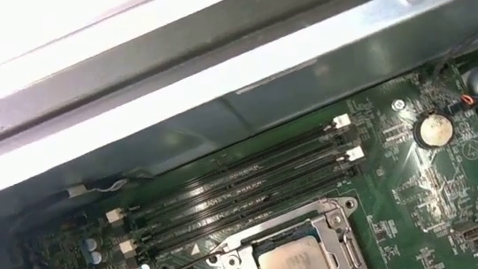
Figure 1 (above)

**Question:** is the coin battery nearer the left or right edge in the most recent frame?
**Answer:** right

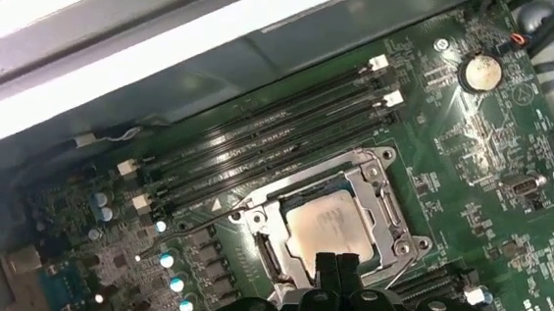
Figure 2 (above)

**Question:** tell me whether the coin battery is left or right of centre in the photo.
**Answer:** right

